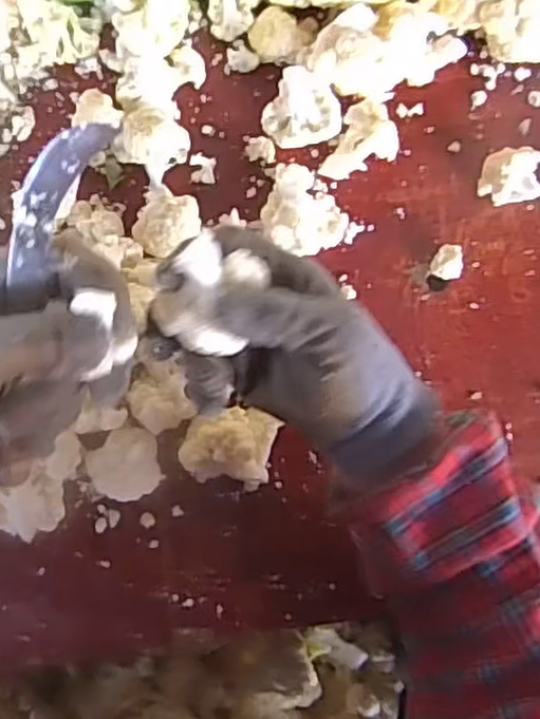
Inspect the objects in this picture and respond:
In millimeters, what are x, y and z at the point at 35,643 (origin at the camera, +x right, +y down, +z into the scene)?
(-162, 196, 455)

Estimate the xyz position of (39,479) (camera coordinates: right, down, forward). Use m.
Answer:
(-0.157, 0.082, 0.453)

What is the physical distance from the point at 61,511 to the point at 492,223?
15.18 inches

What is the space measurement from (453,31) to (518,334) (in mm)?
244

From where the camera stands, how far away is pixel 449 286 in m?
0.554

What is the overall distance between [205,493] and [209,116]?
0.949 feet

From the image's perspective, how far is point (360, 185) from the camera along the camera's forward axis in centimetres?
56.0

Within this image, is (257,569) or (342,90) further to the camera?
(342,90)

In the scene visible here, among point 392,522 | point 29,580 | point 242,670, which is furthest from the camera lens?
point 242,670

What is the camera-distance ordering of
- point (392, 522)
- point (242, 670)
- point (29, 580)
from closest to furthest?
point (392, 522) → point (29, 580) → point (242, 670)

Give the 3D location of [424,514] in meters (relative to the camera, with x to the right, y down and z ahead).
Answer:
(0.070, 0.074, 0.343)

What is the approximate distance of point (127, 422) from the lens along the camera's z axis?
0.475m

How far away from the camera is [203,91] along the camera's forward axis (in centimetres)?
55.7

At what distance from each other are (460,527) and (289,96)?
1.105 ft

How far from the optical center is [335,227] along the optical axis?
0.535 meters

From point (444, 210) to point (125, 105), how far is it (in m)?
0.254

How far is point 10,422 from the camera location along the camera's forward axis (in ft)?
0.993

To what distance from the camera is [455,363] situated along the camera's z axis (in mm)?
546

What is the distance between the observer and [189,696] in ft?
1.669

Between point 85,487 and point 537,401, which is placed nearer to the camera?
point 85,487

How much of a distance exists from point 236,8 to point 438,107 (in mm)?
174

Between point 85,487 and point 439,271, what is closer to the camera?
point 85,487

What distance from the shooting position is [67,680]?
1.679 feet
